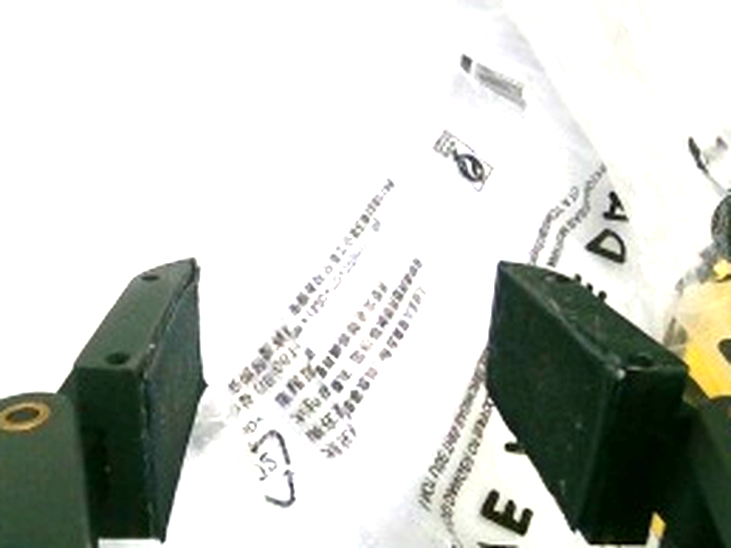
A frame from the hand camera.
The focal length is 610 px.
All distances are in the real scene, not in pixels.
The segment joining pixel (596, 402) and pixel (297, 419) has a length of 8 centimetres.
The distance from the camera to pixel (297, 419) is 14 centimetres.
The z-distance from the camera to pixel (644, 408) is 8 centimetres.
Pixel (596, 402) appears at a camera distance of 8 centimetres.
